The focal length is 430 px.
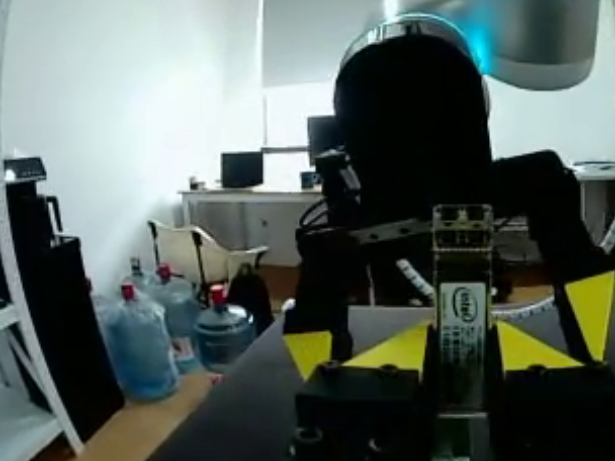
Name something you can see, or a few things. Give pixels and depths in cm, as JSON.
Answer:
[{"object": "module", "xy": [462, 304], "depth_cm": 10.3}]

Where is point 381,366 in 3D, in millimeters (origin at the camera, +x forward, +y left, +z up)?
(96, -15, -32)

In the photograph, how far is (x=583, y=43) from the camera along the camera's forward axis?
0.245m

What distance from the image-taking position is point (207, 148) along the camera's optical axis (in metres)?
3.101

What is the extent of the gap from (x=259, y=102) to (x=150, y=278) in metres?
1.684

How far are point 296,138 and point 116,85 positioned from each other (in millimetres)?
1434

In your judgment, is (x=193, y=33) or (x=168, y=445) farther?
(x=193, y=33)

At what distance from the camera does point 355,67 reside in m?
0.173

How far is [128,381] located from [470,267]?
1.920 meters

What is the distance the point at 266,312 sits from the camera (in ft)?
7.234

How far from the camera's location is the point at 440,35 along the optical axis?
15.7 cm

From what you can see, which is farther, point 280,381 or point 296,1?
point 296,1

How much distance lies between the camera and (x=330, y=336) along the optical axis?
6.50 inches

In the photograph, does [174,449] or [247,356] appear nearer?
[174,449]

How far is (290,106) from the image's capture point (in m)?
3.112

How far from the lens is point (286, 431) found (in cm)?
39.6

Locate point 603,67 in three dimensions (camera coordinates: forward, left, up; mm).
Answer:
(2221, -1970, 1105)

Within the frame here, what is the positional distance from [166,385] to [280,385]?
147.0 cm
